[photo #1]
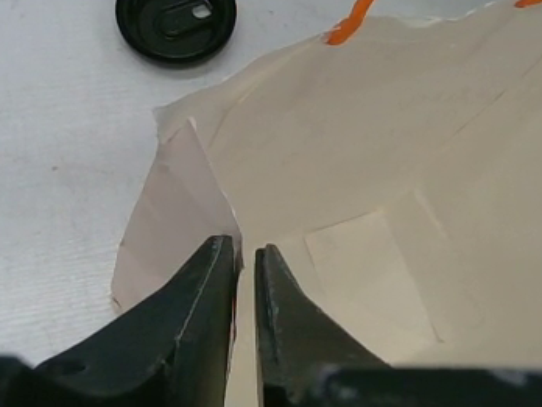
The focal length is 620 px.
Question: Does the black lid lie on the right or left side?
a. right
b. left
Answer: b. left

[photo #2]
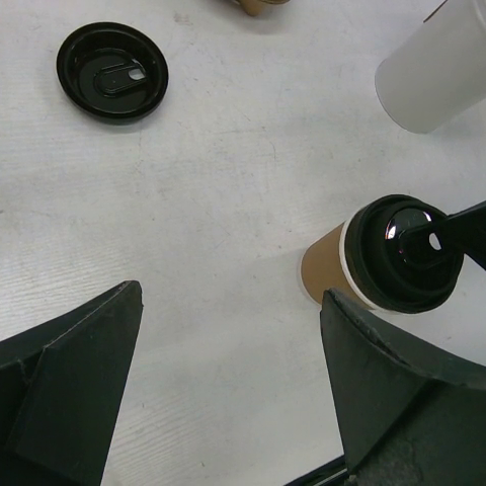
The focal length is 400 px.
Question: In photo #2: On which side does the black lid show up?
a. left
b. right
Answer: a. left

